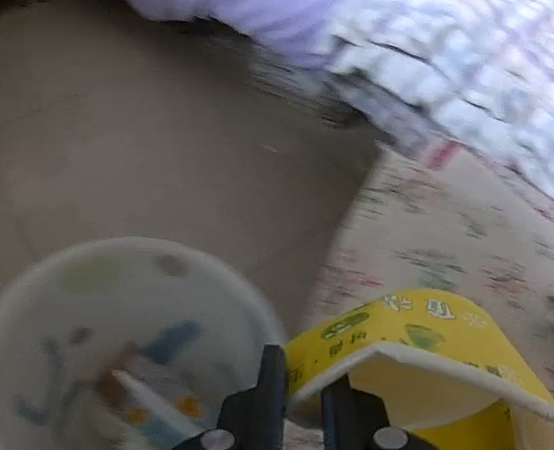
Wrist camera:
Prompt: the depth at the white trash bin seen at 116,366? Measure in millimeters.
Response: That's 297 mm.

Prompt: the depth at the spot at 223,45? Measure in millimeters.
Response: That's 1104 mm.

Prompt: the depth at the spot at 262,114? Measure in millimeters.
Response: That's 919 mm.

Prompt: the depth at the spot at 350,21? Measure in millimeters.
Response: That's 470 mm.

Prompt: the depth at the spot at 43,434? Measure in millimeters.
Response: That's 245 mm.

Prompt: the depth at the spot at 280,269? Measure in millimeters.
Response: That's 656 mm.

